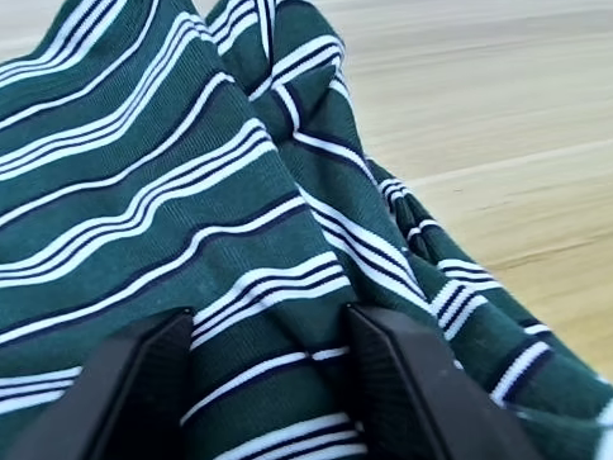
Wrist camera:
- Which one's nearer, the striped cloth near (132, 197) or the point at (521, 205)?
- The striped cloth near (132, 197)
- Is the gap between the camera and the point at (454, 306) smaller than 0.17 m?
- Yes
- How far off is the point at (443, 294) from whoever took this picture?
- About 0.105 m
